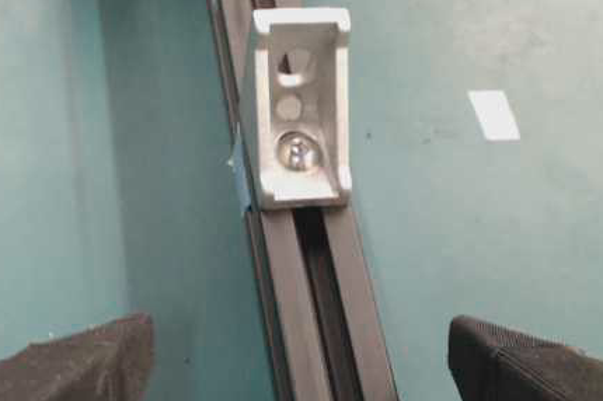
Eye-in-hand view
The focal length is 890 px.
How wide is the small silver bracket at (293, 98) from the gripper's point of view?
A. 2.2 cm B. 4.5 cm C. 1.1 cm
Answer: A
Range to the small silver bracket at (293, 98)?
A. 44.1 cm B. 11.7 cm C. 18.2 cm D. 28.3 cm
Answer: C
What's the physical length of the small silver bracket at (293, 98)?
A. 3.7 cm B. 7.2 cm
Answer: A
